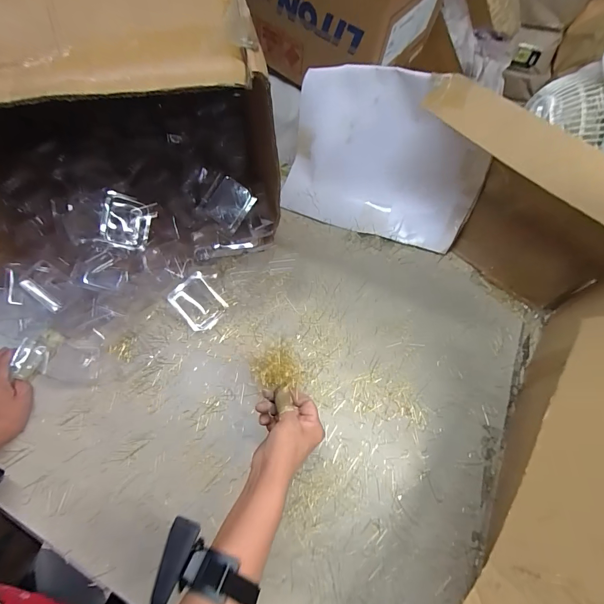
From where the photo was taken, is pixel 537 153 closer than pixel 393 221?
Yes

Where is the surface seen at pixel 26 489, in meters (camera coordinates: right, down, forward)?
(-0.401, 0.272, 0.486)

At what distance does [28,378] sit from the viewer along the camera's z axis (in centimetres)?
56.3

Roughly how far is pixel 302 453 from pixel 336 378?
19.9 centimetres

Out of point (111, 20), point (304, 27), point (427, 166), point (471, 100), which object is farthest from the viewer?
point (304, 27)

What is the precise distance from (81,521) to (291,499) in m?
0.299

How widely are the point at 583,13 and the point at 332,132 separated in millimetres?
1480

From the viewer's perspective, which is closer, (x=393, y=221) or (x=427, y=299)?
(x=427, y=299)

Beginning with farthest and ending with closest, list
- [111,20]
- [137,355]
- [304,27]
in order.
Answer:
[304,27] → [137,355] → [111,20]

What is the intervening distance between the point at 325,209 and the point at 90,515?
26.34 inches

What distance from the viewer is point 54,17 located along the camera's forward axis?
0.422 m

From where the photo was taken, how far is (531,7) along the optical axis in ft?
4.547

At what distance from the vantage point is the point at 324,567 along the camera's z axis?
0.458 meters

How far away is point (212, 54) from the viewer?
16.16 inches

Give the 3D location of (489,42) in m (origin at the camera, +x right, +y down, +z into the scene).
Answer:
(0.604, -0.841, 1.121)

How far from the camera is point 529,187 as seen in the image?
57.8cm

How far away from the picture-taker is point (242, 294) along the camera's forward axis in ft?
2.128

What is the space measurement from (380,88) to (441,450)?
634mm

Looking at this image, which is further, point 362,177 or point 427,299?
point 362,177

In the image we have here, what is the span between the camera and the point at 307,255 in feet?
2.292

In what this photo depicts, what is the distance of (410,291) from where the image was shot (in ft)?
2.146

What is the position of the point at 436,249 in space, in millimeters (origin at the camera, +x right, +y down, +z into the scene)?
(270, -105, 696)

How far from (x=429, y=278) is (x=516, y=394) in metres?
0.243
